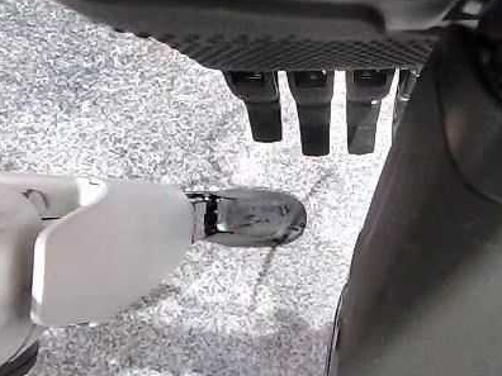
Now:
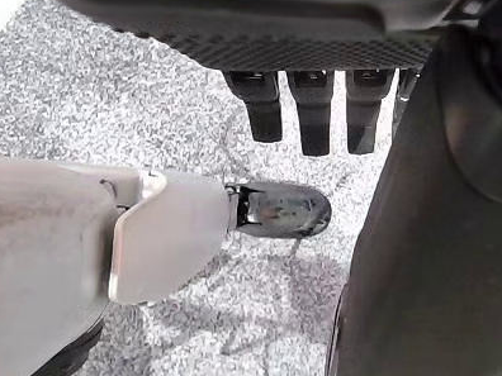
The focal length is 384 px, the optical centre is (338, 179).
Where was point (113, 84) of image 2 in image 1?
[73, 92]
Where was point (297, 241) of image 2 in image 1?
[271, 249]
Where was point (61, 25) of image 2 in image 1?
[17, 33]
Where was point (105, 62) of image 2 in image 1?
[65, 70]
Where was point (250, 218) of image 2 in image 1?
[220, 227]
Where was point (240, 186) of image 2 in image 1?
[209, 194]
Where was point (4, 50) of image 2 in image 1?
out of view
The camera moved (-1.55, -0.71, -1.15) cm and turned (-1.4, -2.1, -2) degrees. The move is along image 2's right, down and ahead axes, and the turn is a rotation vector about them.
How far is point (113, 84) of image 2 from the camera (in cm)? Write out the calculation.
Match in image 1: (73, 92)
Lens distortion: small
Without the rotation = (73, 92) rotated by (1.4, 2.1, 2) degrees = (95, 75)
Parallax in x = 95 - 113 = -18 px
Pixels from centre = 95 - 338 = -243 px
Depth = (focal length * move right - pixels from centre * move ahead) / parallax = (384 * (-1.55) - (-243) * (-1.15)) / (-18) = (-595.2 - 279.45) / (-18) = -874.65 / (-18) = 48.6 cm
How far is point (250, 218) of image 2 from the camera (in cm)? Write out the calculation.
Match in image 1: (220, 227)
Lens distortion: small
Without the rotation = (220, 227) rotated by (1.4, 2.1, 2) degrees = (234, 213)
Parallax in x = 234 - 250 = -16 px
Pixels from centre = 234 - 338 = -104 px
Depth = (focal length * move right - pixels from centre * move ahead) / parallax = (384 * (-1.55) - (-104) * (-1.15)) / (-16) = (-595.2 - 119.6) / (-16) = -714.8 / (-16) = 44.7 cm
